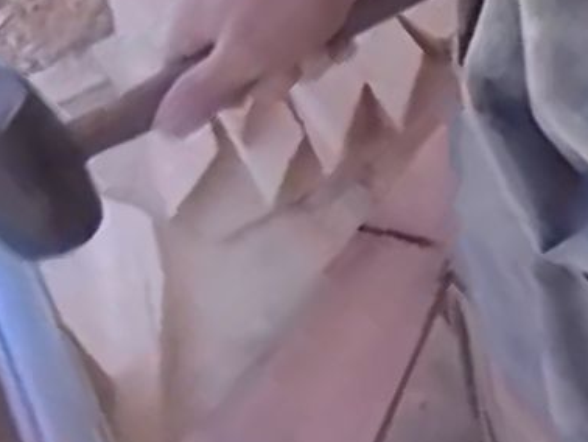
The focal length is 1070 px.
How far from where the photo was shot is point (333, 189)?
148.6 cm

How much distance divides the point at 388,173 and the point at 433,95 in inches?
5.29

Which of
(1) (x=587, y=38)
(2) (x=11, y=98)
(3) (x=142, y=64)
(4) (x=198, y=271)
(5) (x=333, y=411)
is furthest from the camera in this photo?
(3) (x=142, y=64)

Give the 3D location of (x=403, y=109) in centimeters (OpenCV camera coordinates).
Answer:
(15.7, -15.9, 151.5)

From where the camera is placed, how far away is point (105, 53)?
1.625 meters

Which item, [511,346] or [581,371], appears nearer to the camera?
[581,371]

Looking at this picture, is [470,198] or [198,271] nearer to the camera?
[470,198]

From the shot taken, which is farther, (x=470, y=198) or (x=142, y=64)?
(x=142, y=64)

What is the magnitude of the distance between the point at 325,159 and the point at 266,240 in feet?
0.464

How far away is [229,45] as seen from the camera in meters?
0.508

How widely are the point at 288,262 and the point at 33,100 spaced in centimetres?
95.7

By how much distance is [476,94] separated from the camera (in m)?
0.294

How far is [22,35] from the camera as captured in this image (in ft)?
5.536

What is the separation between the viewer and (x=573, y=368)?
1.297 ft

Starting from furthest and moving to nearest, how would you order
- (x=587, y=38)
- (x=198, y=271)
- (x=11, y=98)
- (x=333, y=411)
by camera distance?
(x=198, y=271) > (x=333, y=411) > (x=11, y=98) > (x=587, y=38)

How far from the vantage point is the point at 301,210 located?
147.0 centimetres

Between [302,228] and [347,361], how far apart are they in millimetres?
855

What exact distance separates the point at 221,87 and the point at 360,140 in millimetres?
987

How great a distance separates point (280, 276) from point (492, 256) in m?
0.940

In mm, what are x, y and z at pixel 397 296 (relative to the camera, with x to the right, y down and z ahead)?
(61, 44, 624)

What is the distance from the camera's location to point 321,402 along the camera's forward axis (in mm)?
600

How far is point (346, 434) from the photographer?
1.927 feet

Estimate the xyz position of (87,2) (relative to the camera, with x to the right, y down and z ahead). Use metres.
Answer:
(-0.325, -0.345, 1.694)
